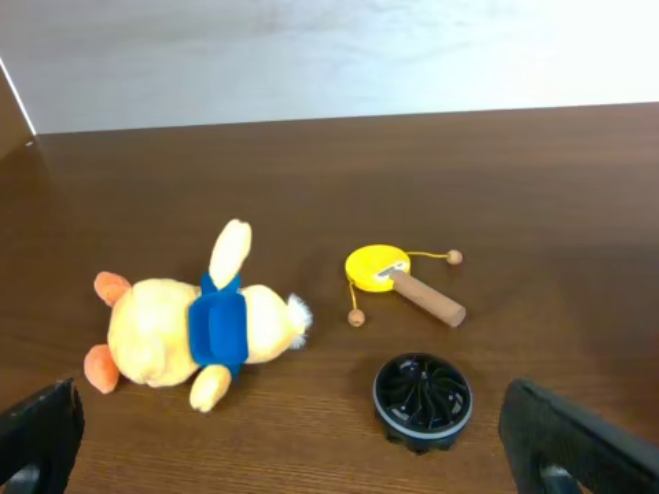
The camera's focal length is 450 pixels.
The surface at (313, 99) lies at a distance from the surface at (433, 468) of about 49.3 cm.
From the camera, the surface at (380, 310) is more distant than the surface at (268, 459) by 8.2 cm.
The surface at (433, 468) has a depth from the camera of 23.5 cm.
From the viewpoint of this photo, the surface at (564, 88) is 56.8 cm away.
Seen from the camera, the surface at (482, 153) lies at a depth of 50.3 cm.
From the camera's viewpoint, the closer of the surface at (313, 99) and the surface at (286, 221) is the surface at (286, 221).
